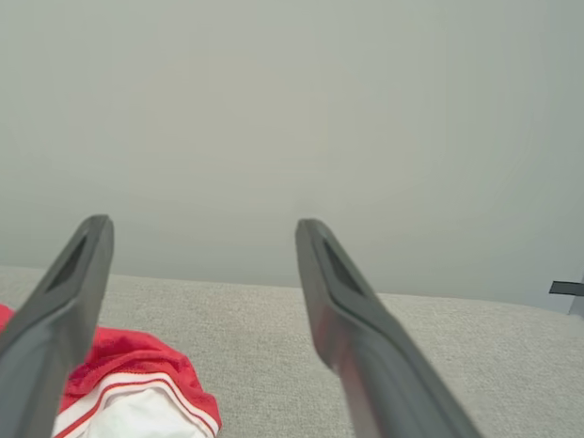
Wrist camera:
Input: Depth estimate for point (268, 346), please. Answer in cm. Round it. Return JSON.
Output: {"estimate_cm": 38}
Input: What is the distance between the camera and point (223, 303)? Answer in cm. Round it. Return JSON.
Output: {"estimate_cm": 44}
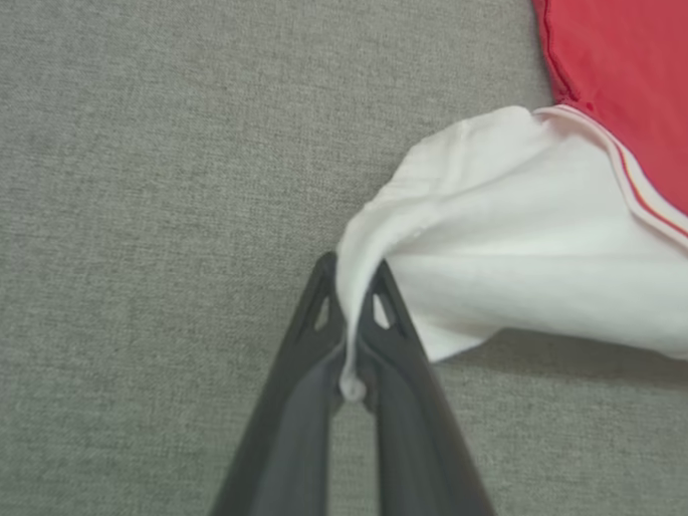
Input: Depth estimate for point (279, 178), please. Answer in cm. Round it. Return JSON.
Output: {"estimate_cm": 16}
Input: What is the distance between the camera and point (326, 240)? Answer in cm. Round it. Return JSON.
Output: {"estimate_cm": 16}
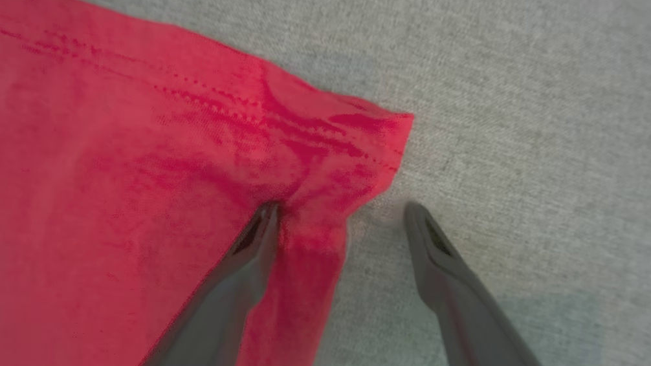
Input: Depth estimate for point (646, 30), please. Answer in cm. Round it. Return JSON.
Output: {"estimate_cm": 9}
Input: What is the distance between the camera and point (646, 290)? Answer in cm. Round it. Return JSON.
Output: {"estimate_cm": 9}
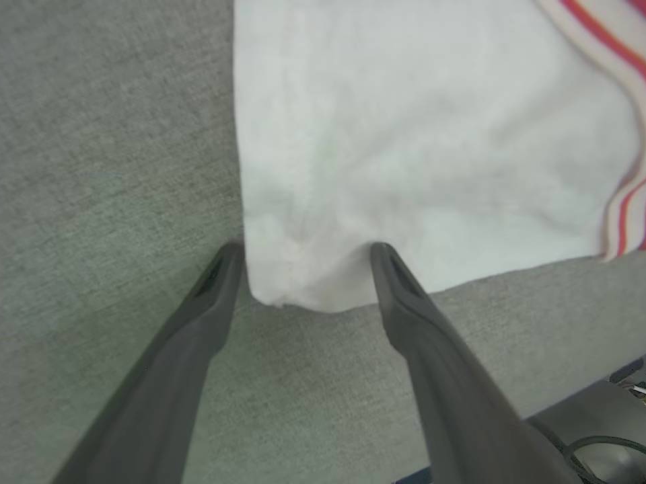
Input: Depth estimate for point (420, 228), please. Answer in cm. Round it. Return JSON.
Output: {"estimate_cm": 11}
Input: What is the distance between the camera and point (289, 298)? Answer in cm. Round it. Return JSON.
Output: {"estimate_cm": 11}
